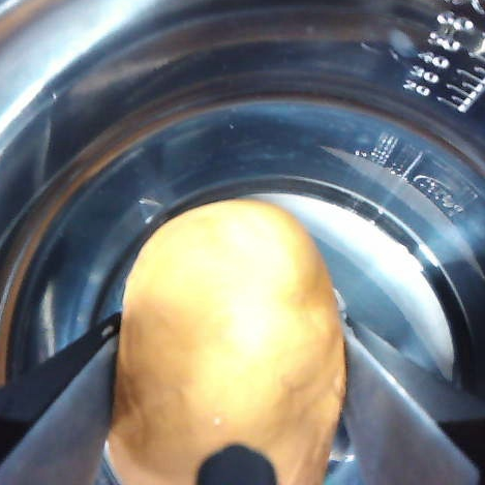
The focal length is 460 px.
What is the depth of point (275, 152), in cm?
16.0
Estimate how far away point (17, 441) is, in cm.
7.6
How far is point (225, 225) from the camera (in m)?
0.102
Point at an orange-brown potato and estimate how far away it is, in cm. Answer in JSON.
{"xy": [232, 351], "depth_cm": 9.0}
